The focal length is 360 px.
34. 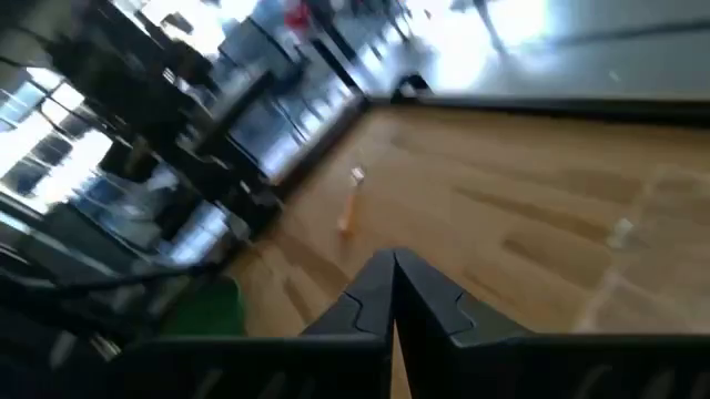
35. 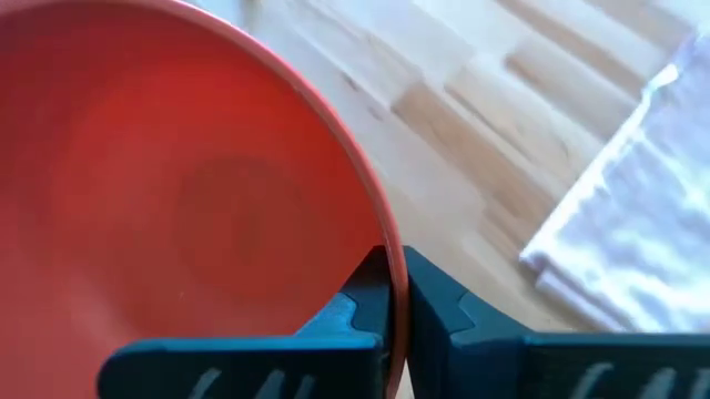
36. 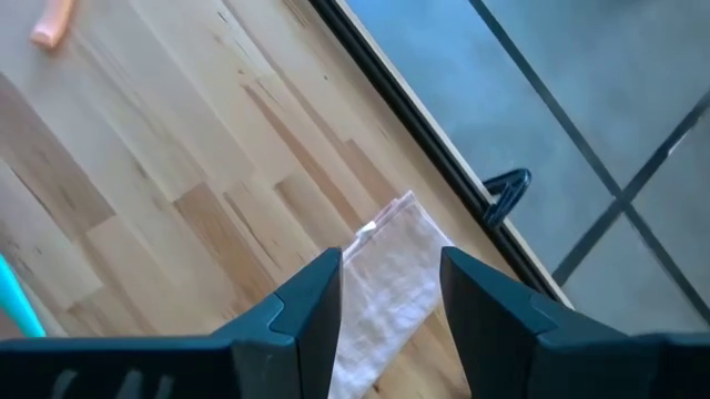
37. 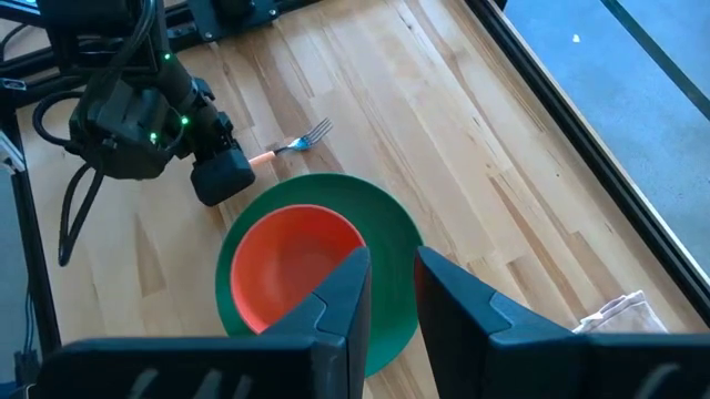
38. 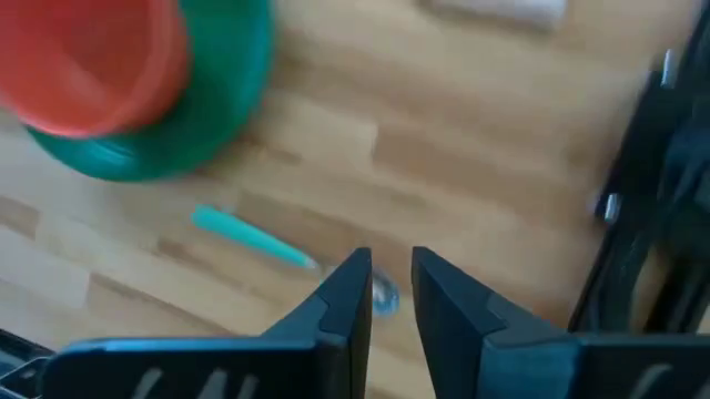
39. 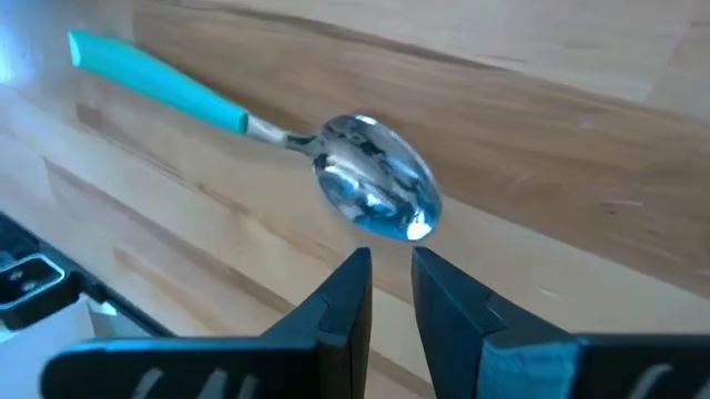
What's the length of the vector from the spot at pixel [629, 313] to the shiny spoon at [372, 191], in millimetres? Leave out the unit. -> 89
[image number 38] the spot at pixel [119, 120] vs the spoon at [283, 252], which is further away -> spoon at [283, 252]
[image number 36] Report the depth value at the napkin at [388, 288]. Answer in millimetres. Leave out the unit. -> 409
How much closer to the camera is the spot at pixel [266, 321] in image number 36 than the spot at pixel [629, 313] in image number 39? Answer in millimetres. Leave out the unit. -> 49
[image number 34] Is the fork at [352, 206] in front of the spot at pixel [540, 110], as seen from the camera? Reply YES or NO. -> NO.
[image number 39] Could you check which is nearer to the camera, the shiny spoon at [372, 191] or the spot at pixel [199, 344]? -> spot at pixel [199, 344]
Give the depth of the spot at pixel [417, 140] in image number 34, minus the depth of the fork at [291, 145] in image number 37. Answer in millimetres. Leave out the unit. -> 100
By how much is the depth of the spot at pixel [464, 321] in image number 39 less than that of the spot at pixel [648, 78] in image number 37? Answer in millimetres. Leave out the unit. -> 1565
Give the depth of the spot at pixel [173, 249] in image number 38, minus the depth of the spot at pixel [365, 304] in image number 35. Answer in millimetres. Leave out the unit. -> 267
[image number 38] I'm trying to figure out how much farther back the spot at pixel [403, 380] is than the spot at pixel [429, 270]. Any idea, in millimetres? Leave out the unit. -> 230
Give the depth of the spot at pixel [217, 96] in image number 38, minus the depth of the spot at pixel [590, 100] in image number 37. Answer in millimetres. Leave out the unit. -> -1278
